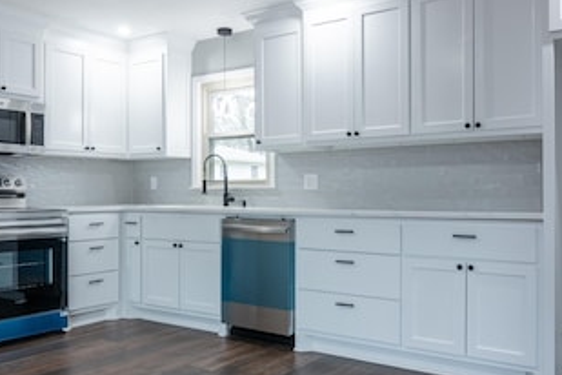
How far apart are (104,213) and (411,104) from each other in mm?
2579

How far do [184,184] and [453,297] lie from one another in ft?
9.42

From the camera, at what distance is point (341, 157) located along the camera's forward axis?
4.37 metres

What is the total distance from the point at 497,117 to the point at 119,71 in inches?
131

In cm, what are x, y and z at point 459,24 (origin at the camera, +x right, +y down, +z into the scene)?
(104, -95, 347)

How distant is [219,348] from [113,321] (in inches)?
48.9

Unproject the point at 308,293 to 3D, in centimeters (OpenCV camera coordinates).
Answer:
(18, 69, 381)

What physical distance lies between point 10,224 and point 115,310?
118 cm

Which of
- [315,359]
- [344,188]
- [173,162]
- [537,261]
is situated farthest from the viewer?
[173,162]

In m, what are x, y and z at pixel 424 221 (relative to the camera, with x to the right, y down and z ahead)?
(0.82, 0.19, 3.35)

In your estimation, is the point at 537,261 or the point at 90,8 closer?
the point at 537,261

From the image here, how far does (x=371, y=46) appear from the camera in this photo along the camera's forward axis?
12.5 ft

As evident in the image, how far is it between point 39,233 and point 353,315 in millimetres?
2312

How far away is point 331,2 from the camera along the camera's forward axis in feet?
13.0

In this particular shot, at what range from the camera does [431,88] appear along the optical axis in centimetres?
358

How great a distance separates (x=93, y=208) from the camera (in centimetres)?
464

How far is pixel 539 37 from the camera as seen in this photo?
126 inches

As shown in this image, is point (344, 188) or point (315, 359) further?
point (344, 188)

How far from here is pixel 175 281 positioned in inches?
178

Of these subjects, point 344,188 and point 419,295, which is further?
point 344,188

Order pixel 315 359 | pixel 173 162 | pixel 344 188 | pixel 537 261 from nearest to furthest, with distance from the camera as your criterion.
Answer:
pixel 537 261 → pixel 315 359 → pixel 344 188 → pixel 173 162

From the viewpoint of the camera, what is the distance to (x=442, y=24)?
11.6 feet

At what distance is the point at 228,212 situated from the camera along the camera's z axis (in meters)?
4.21
